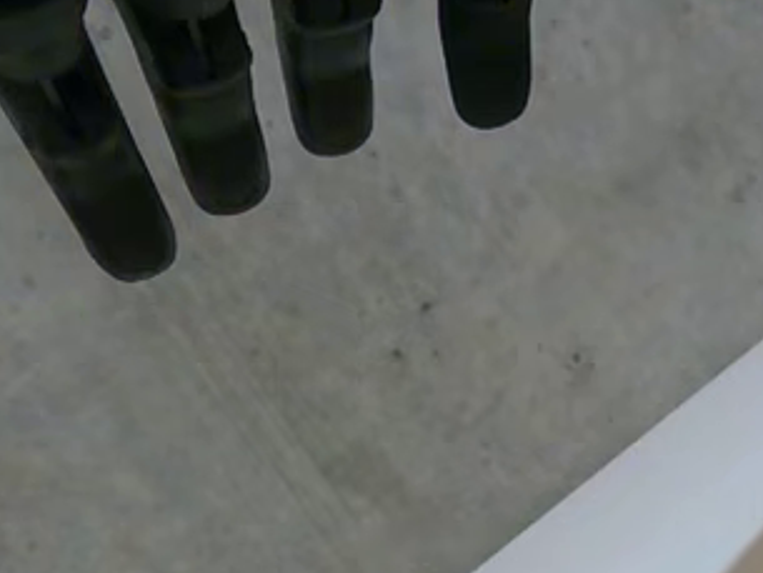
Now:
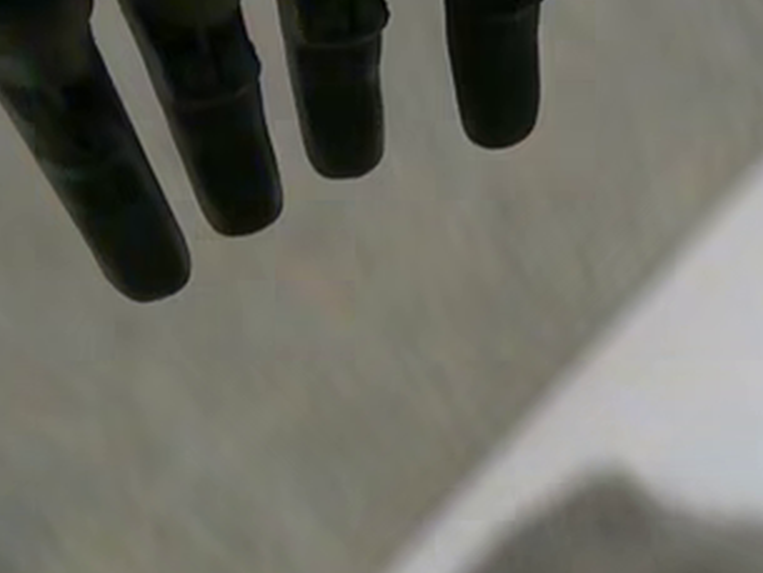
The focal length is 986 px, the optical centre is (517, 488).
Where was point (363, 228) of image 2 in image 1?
out of view
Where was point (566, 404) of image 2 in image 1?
out of view
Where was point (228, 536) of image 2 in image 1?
out of view
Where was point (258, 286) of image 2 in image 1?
out of view
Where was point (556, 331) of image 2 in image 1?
out of view
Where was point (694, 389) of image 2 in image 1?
out of view
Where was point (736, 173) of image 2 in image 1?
out of view
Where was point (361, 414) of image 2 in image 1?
out of view
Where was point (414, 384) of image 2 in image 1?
out of view
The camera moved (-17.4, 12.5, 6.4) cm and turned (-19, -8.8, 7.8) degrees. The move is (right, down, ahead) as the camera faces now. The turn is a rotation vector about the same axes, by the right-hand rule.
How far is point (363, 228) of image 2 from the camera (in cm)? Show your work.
Same point in image 1: out of view, so can't triangulate
Depth: about 54.7 cm
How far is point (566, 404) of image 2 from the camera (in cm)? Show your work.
Same point in image 1: out of view, so can't triangulate
Depth: about 57.2 cm
